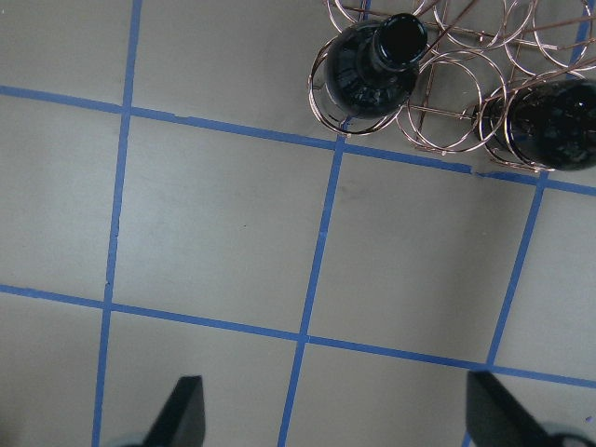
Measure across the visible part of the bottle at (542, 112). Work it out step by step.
Physical span ~ 6.3 cm
Edge pixels: (542, 84), (542, 164)
Span in pixels = 164 - 84 = 80 px
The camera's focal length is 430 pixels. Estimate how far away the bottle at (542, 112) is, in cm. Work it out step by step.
Depth = focal length * physical span / span in pixels = 430 * 6.3 / 80 = 33.9 cm
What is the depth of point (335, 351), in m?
0.537
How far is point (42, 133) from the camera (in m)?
0.489
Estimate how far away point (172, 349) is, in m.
0.540
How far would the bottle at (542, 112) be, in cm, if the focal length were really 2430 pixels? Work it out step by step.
Depth = focal length * physical span / span in pixels = 2430 * 6.3 / 80 = 191.4 cm
